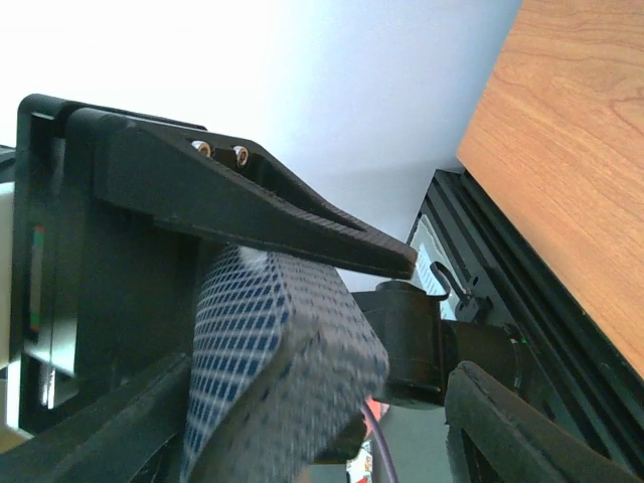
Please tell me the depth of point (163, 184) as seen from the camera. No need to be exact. Close to 90 millimeters.
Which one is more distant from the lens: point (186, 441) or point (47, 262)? Point (47, 262) is deeper.
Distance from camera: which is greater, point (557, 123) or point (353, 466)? Point (353, 466) sits farther back.
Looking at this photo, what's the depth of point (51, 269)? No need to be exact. It's 99 millimeters away.
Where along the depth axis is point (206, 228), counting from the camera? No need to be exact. I'd estimate 92 millimeters.
